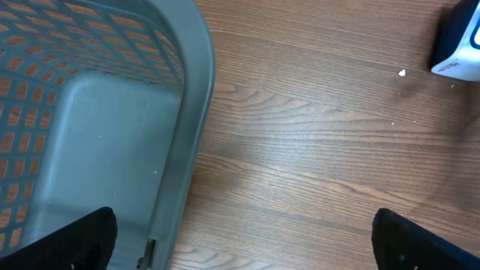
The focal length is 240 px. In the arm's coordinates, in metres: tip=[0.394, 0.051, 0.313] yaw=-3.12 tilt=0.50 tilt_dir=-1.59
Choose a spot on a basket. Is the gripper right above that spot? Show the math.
Basket: at (107, 60)
Spot straight below the gripper: (236, 162)
Gap right in the picture ~ -0.176 m
Gap up in the picture ~ 0.143 m
Picture right, in the arm's axes = (cos(yaw), sin(yaw)) = (cos(-3.12), sin(-3.12)) = (-1.000, -0.022)
Picture up, in the arm's axes = (-sin(yaw), cos(yaw)) = (0.022, -1.000)
Move = gap right * picture right + gap up * picture up = -0.176 * (-1.000, -0.022) + 0.143 * (0.022, -1.000) = (0.179, -0.139) m
Goal = tip + move = (0.394, 0.051) + (0.179, -0.139) = (0.573, -0.088) m
Length of the move = sqrt(0.179**2 + (-0.139)**2) = 0.227 m
Lined up (within 0.02 m)? 0.227 >= 0.02, so no
